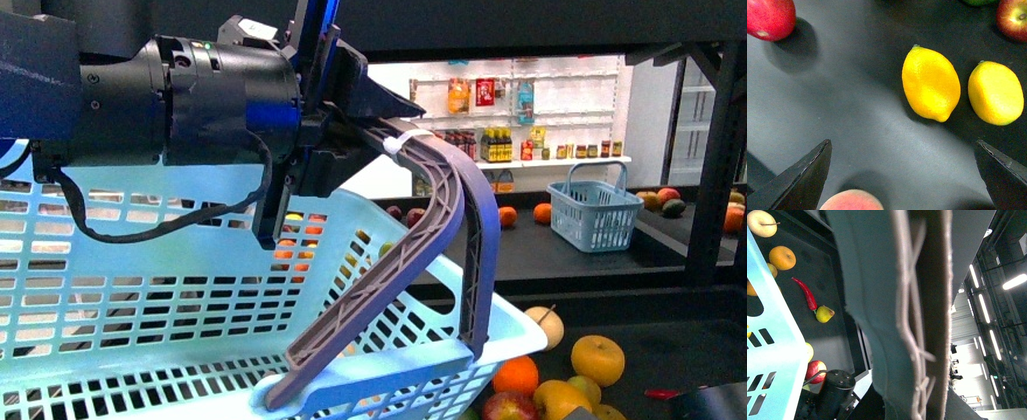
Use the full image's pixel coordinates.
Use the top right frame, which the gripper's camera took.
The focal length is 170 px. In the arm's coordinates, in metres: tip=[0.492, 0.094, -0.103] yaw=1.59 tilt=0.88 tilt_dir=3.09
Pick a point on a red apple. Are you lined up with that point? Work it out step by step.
Red apple: at (770, 18)
Where the gripper would land if lowered straight down: (883, 159)
Offset right in the picture ~ -0.148 m
Offset up in the picture ~ 0.160 m
Picture right, in the arm's axes = (cos(yaw), sin(yaw)) = (cos(1.59), sin(1.59)) = (-0.019, 1.000)
Picture up, in the arm's axes = (-sin(yaw), cos(yaw)) = (-1.000, -0.019)
Move = offset right * picture right + offset up * picture up = -0.148 * (-0.019, 1.000) + 0.160 * (-1.000, -0.019) = (-0.157, -0.151) m
New position = tip + move = (0.492, 0.094) + (-0.157, -0.151) = (0.335, -0.057) m
Length of the move = sqrt((-0.157)**2 + (-0.151)**2) = 0.218 m
Lined up (within 0.02 m)? 0.218 >= 0.02, so no
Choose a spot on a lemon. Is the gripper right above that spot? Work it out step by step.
Lemon: at (930, 83)
Where the gripper would land if lowered straight down: (883, 159)
Offset right in the picture ~ 0.045 m
Offset up in the picture ~ 0.077 m
Picture right, in the arm's axes = (cos(yaw), sin(yaw)) = (cos(1.59), sin(1.59)) = (-0.019, 1.000)
Picture up, in the arm's axes = (-sin(yaw), cos(yaw)) = (-1.000, -0.019)
Move = offset right * picture right + offset up * picture up = 0.045 * (-0.019, 1.000) + 0.077 * (-1.000, -0.019) = (-0.078, 0.044) m
New position = tip + move = (0.492, 0.094) + (-0.078, 0.044) = (0.414, 0.138) m
Length of the move = sqrt((-0.078)**2 + 0.044**2) = 0.090 m
Lined up (within 0.02 m)? 0.090 >= 0.02, so no
